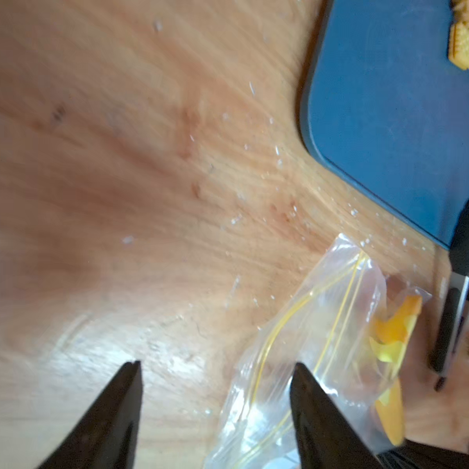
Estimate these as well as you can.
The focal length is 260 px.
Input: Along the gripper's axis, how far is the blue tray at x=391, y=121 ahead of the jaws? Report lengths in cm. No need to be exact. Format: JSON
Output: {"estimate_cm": 18}
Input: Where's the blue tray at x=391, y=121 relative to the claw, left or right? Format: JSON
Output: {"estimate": "right"}
